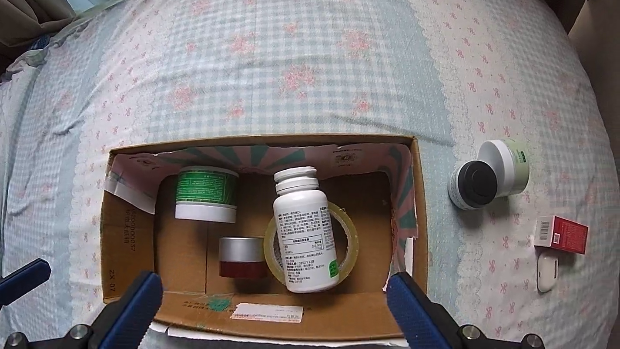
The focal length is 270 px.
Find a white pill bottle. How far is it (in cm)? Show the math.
Location: (305, 232)
Edge pixels: (293, 168), (315, 292)
Apparent size = √((315 - 293)² + (292 - 168)²) = 126 px
Real size ≈ 10.7 cm
Distance = focal length · real size / apparent size = 270 · 10.7 / 126 = 22.9 cm
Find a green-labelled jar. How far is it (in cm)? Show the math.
Location: (207, 193)
Edge pixels: (204, 221), (207, 166)
Apparent size = √((207 - 204)² + (221 - 166)²) = 55 px
Real size ≈ 5.5 cm
Distance = focal length · real size / apparent size = 270 · 5.5 / 55 = 27.0 cm
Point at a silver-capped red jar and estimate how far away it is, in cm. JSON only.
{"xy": [242, 256], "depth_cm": 26.5}
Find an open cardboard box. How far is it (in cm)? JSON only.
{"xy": [129, 240], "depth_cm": 28.2}
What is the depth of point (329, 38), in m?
0.326
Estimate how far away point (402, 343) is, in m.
0.176
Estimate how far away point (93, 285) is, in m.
0.351
